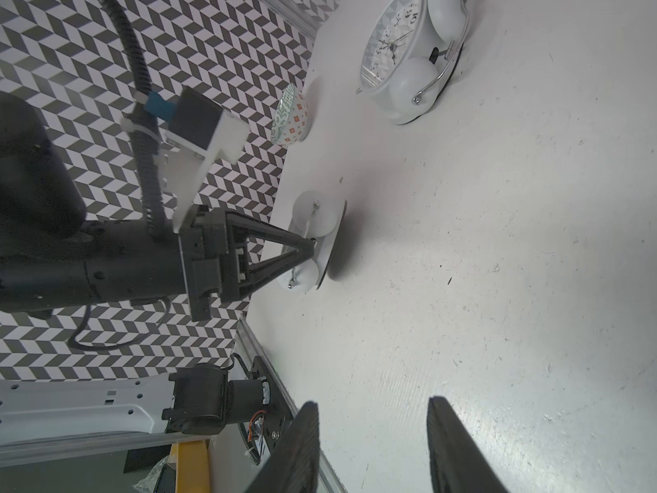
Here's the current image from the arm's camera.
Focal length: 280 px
I want to know how far the surface at (491,455) is from the camera. Report lengths in cm. -> 16.0 centimeters.
I want to know how far the surface at (137,30) is from the camera. Report lengths in cm. -> 55.9 centimeters.
I want to know how far the surface at (235,42) is from the camera. Report lengths in cm. -> 63.2 centimeters.
I want to know how far the surface at (529,367) is from the camera. Report lengths in cm. -> 15.5 centimeters.
